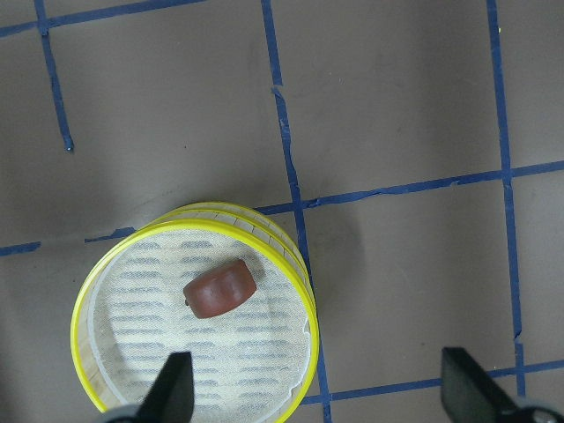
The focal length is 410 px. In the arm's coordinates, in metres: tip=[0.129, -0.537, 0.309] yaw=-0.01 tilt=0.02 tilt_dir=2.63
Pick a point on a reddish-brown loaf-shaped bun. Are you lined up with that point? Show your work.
Reddish-brown loaf-shaped bun: at (220, 290)
Spot straight below the gripper: (301, 239)
Offset right in the picture ≈ -0.074 m
Offset up in the picture ≈ -0.028 m
Picture right, in the arm's axes = (cos(yaw), sin(yaw)) = (cos(-0.01), sin(-0.01)) = (1.000, -0.010)
Picture up, in the arm's axes = (-sin(yaw), cos(yaw)) = (0.010, 1.000)
Move = offset right × picture right + offset up × picture up = -0.074 × (1.000, -0.010) + (-0.028) × (0.010, 1.000) = (-0.074, -0.027) m
New position = tip + move = (0.129, -0.537) + (-0.074, -0.027) = (0.055, -0.564) m
Length of the move = √((-0.074)² + (-0.027)²) = 0.079 m
Lined up (within 0.02 m)? 0.079 ≥ 0.02, so no
